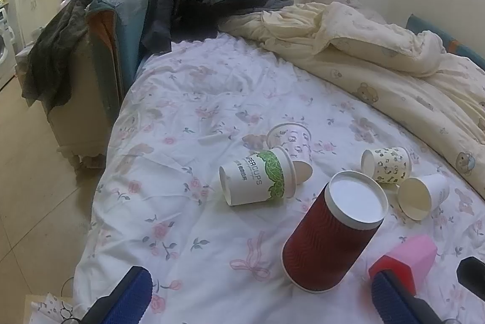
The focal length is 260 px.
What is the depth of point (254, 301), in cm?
25.9
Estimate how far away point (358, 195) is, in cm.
21.5
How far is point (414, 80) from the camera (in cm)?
58.9
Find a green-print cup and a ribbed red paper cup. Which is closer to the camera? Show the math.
Green-print cup: at (265, 175), depth ≈ 30.9 cm
Ribbed red paper cup: at (347, 213), depth ≈ 19.9 cm
Depths: 19.9 < 30.9
Closer to the camera: ribbed red paper cup
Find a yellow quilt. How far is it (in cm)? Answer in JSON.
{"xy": [436, 93], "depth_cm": 58.0}
